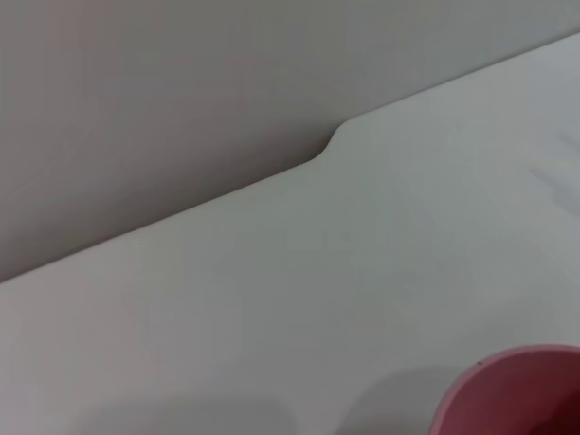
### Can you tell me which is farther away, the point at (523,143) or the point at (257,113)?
point at (523,143)

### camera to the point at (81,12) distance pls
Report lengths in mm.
263

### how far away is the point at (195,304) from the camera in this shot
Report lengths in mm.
318

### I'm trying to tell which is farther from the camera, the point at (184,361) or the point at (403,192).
point at (403,192)

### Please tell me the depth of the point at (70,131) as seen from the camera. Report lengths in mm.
304

